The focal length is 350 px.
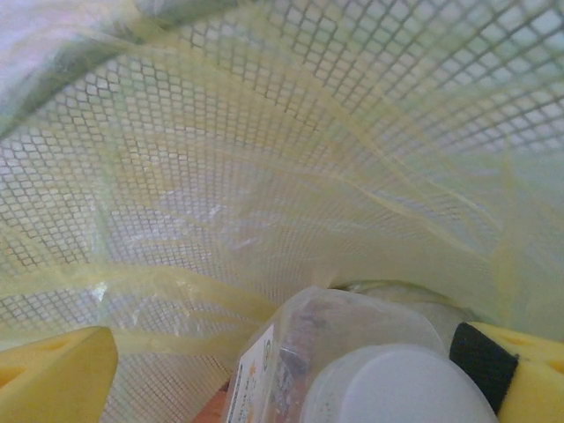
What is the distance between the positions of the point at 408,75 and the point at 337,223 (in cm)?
10.9

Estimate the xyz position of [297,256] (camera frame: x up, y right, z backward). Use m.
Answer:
(-0.027, 0.012, -0.217)

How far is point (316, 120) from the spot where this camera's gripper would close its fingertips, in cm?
6.2

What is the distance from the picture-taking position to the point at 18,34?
9.1 cm

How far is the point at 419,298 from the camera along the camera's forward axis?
280mm

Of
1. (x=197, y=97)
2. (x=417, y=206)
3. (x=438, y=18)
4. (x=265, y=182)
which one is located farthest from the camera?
(x=265, y=182)

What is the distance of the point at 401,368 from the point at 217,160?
9.2 cm

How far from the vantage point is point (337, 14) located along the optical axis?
65mm

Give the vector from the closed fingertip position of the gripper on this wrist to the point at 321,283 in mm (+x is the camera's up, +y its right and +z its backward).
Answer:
(-22, 33, -186)

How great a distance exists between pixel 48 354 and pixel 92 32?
77mm

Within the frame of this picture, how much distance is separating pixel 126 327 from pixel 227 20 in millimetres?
163

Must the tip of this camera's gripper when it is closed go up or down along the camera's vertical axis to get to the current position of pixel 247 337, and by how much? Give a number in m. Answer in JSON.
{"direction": "down", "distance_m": 0.061}

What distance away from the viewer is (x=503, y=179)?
0.256 feet

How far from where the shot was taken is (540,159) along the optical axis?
66 millimetres

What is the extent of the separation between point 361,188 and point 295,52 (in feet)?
0.207

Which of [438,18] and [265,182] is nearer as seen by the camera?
[438,18]

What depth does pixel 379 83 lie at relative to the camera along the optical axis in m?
0.075

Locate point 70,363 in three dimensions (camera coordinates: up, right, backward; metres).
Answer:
(-0.033, -0.045, -0.075)

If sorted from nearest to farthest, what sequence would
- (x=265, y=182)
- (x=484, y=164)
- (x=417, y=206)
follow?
(x=484, y=164) < (x=417, y=206) < (x=265, y=182)

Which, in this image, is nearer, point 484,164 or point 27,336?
point 484,164

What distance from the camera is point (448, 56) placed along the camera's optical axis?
61 millimetres

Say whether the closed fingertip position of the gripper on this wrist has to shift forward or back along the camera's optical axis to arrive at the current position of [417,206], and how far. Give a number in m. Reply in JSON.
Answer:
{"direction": "forward", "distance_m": 0.027}

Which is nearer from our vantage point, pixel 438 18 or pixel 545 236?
pixel 438 18

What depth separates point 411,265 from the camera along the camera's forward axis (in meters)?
0.216

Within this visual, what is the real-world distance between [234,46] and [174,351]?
0.622ft

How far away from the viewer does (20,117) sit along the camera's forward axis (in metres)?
0.102

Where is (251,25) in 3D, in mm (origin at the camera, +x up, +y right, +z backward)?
(40, -6, -74)
